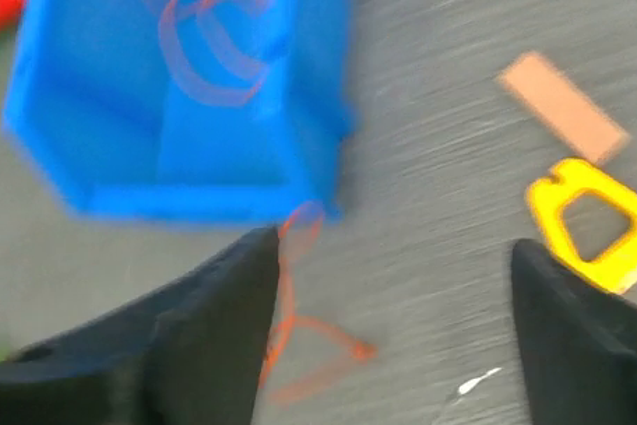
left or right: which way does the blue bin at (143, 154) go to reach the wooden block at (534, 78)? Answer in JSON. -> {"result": "right"}
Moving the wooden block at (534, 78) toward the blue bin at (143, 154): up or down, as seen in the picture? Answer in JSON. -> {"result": "down"}
